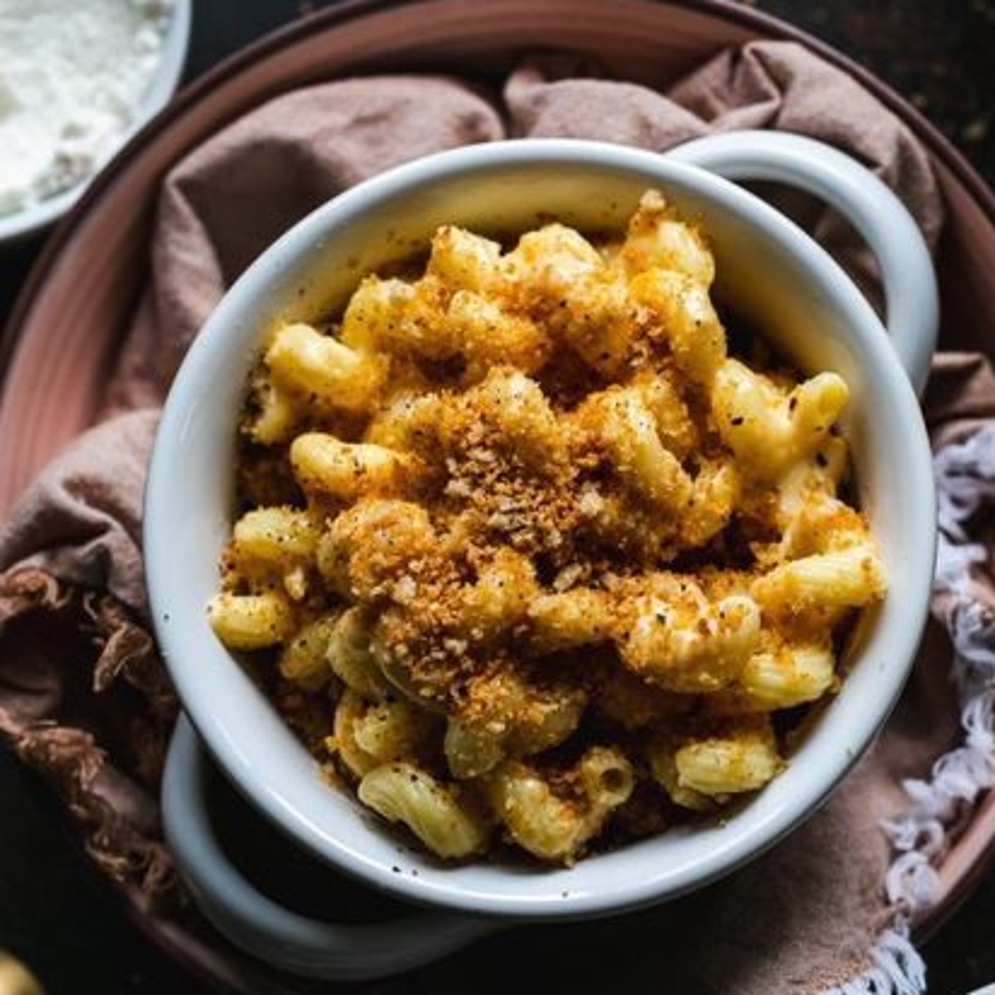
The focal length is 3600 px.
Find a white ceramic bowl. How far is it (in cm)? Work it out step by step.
Pixel: (745, 286)
Endpoints: (208, 742), (904, 213)
Size in the image = √((904 - 208)² + (742 - 213)²) = 874 px
True size ≈ 14.9 cm
Distance from the camera = focal length × true size / size in the image = 3600 × 14.9 / 874 = 61.4 cm
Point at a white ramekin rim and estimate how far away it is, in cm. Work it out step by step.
Pixel: (259, 720)
Endpoints: (172, 387), (846, 771)
Size in the image = √((846 - 172)² + (771 - 387)²) = 776 px
True size ≈ 13.0 cm
Distance from the camera = focal length × true size / size in the image = 3600 × 13.0 / 776 = 60.3 cm
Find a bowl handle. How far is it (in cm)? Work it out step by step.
Pixel: (278, 918)
Endpoints: (163, 817), (423, 967)
Size in the image = √((423 - 163)² + (967 - 817)²) = 300 px
True size ≈ 5.2 cm
Distance from the camera = focal length × true size / size in the image = 3600 × 5.2 / 300 = 62.4 cm
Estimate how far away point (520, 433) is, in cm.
58.9
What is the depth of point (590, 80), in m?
0.682
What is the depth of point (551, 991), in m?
0.664
